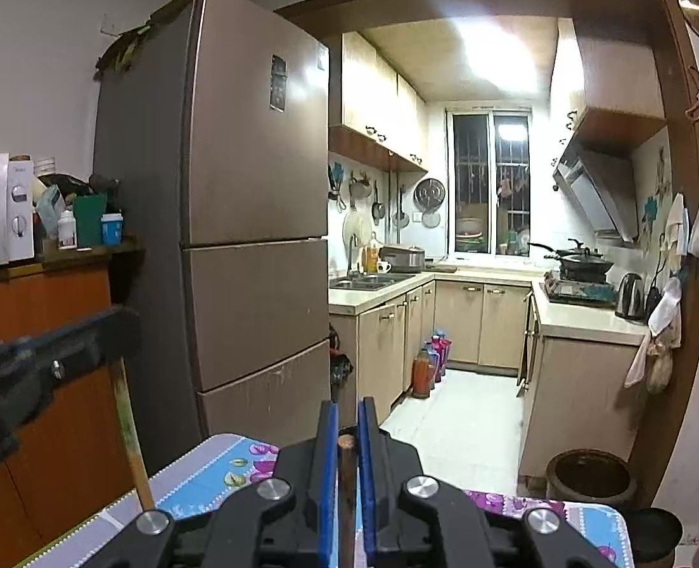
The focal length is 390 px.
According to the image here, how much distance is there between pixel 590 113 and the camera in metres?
1.25

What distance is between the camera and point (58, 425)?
2.332 ft

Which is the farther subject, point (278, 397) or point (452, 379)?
point (452, 379)

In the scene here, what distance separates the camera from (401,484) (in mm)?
76

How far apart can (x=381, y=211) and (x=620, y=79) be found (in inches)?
92.67

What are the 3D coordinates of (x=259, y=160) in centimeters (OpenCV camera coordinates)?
(-23.5, -32.9, 97.4)

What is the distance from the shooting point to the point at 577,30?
112.9cm

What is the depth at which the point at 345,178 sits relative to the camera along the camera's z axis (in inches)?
107.14

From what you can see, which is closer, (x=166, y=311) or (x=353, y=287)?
(x=166, y=311)

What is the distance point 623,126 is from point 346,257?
1997mm

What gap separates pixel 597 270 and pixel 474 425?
3.792 ft

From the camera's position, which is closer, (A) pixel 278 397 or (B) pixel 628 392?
(A) pixel 278 397

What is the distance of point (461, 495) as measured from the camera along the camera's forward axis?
70 mm

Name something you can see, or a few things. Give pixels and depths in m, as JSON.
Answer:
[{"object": "flowered tablecloth", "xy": [220, 471], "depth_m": 0.596}]

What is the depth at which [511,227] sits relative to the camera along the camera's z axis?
10.704 ft

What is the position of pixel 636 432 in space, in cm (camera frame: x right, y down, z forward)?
(122.8, 59.8, 122.9)

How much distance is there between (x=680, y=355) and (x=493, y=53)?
209.7cm

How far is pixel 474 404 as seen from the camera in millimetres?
2444
